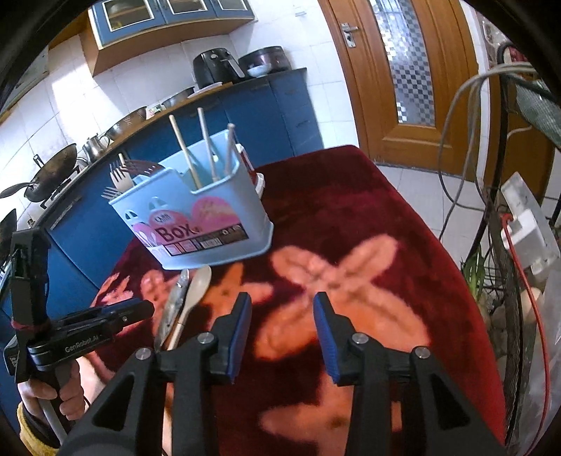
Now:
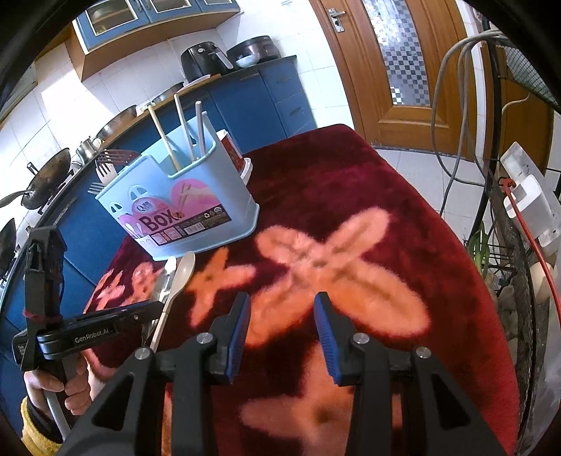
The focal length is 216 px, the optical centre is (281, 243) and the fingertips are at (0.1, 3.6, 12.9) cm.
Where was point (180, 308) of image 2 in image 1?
[196, 320]
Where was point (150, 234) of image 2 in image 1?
[164, 244]
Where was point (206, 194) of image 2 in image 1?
[227, 212]
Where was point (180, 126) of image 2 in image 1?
[201, 141]
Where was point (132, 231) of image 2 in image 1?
[144, 239]
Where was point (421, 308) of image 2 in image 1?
[423, 329]
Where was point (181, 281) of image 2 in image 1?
[196, 294]
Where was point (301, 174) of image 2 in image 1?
[314, 196]
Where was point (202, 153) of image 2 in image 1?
[226, 173]
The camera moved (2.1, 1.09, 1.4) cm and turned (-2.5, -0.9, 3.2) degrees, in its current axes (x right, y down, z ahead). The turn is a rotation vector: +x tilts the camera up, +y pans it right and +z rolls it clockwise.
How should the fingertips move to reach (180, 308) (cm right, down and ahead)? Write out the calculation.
In image 1: (196, 320)
Lens distortion: too large to triangulate
Depth ≈ 19.8 cm
Right of the camera ≈ -10.4 cm
Down from the camera ≈ 6.7 cm
Offset = (right, down, depth) − fingertips = (-10.4, 6.7, 19.8) − (0.1, 3.6, 12.9) = (-10.5, 3.1, 6.9) cm
Between the fingers? no
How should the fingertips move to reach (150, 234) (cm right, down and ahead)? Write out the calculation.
In image 1: (164, 244)
Lens distortion: too large to triangulate
Depth ≈ 24.8 cm
Right of the camera ≈ -17.3 cm
Down from the camera ≈ -1.2 cm
Offset = (right, down, depth) − fingertips = (-17.3, -1.2, 24.8) − (0.1, 3.6, 12.9) = (-17.4, -4.8, 11.9) cm
Between the fingers? no
